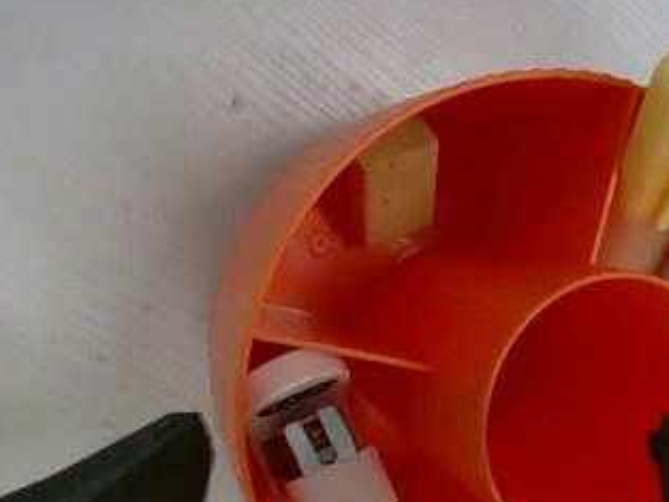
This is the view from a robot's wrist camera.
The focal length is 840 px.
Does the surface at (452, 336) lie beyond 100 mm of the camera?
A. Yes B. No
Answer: A
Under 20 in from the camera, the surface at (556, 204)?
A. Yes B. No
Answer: A
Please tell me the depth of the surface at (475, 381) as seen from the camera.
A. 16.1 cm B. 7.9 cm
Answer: A
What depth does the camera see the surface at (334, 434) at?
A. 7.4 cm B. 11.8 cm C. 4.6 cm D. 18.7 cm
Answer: D
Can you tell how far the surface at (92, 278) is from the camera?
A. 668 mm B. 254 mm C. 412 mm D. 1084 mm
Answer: B
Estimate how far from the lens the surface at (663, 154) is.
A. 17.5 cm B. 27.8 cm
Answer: A
